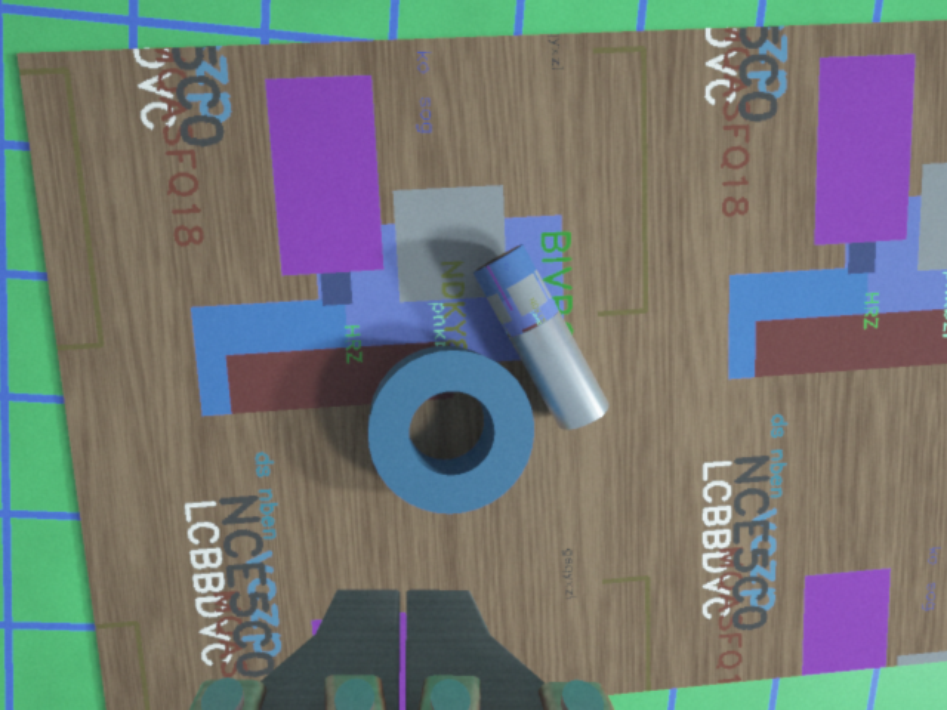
- the battery near (542, 339) observed depth: 7 inches.
- the roll of tape near (469, 469) left-right offset from the gripper axis: 1 inch to the right.
- pixel (940, 536) from gripper fingertips: 11 inches.
- pixel (829, 209) target offset from the fingertips: 7 inches to the right / 1 inch up / 6 inches forward.
